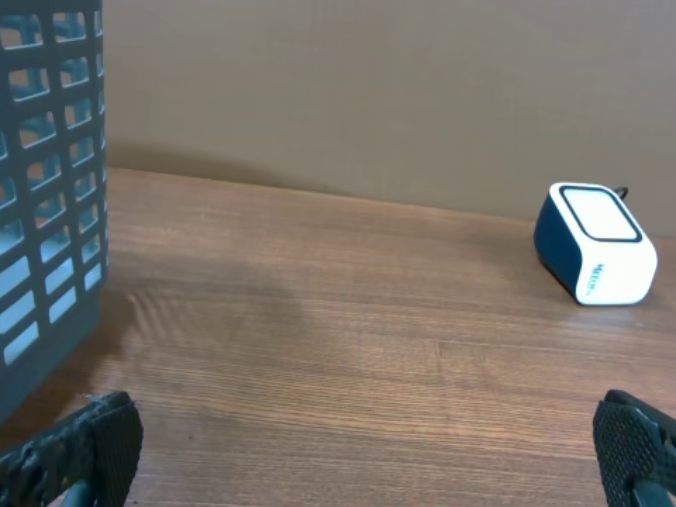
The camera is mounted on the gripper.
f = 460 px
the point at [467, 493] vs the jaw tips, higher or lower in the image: Lower.
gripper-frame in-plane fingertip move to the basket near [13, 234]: 18.3 centimetres to the left; 2.1 centimetres down.
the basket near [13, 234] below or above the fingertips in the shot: Above.
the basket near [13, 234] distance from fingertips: 23.3 centimetres.
